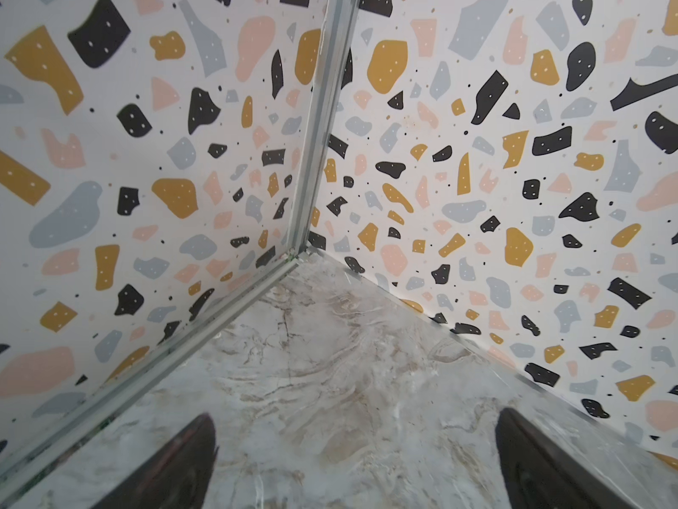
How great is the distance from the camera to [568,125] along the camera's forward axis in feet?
1.13

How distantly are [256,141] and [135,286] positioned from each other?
0.23m

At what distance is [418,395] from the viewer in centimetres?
40.2

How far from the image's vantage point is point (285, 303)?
1.528ft

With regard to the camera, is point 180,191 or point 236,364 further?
point 236,364

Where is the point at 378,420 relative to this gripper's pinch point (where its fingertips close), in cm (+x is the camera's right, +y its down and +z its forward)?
(4.7, 14.8, 27.0)

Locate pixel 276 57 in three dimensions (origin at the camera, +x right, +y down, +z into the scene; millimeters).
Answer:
(-76, -225, 365)

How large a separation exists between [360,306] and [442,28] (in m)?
0.39

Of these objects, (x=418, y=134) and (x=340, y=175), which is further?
(x=340, y=175)

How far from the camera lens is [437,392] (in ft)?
1.36

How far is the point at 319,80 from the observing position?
17.39 inches

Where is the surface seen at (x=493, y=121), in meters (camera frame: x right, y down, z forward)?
(0.210, -0.168, 0.380)

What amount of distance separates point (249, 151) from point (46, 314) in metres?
0.26

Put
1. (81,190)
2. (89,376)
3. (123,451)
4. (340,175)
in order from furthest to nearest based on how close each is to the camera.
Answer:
(340,175) → (89,376) → (123,451) → (81,190)

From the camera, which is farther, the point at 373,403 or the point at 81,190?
the point at 373,403

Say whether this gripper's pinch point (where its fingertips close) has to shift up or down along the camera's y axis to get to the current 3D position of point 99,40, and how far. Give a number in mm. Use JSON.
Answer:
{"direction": "up", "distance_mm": 200}

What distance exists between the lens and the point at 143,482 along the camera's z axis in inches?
2.67

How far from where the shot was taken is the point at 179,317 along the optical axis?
428 mm

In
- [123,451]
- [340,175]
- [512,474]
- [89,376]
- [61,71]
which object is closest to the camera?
[512,474]

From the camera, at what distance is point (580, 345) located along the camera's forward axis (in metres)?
0.45

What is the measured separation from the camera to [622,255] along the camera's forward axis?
1.224 feet

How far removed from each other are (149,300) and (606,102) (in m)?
0.59

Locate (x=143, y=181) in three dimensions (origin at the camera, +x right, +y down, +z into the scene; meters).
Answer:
(-0.192, -0.067, 0.297)

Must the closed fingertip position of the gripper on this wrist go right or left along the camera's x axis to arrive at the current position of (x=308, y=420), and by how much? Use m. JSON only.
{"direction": "left", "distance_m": 0.041}

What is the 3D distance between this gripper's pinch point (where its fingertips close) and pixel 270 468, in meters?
0.27

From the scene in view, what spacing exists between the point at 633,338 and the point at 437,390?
310 millimetres

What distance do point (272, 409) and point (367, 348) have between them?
163 millimetres
